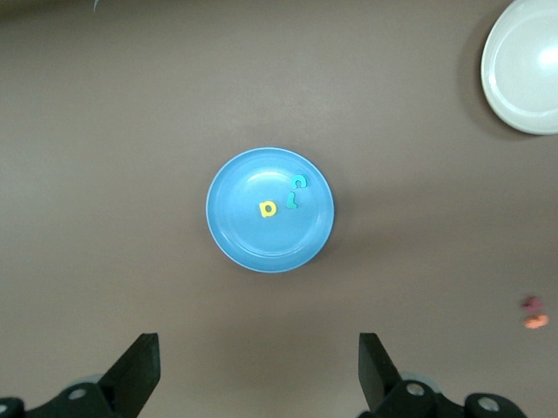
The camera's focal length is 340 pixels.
The round medium-blue shallow plate is roughly 7.8 inches across.
